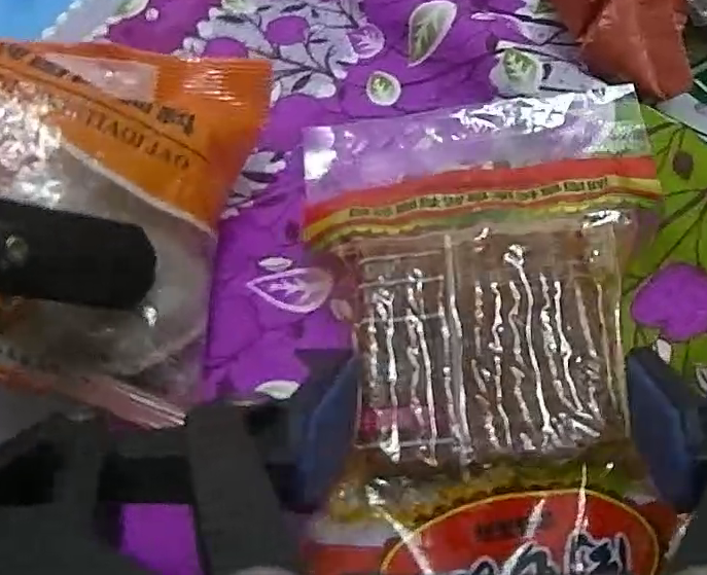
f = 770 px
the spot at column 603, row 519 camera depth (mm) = 131
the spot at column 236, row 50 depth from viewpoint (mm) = 267
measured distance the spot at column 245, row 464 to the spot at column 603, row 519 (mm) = 77
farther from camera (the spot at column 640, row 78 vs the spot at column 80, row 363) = spot at column 640, row 78
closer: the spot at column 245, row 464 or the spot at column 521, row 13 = spot at column 245, row 464
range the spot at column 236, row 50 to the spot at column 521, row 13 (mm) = 104
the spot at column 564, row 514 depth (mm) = 132
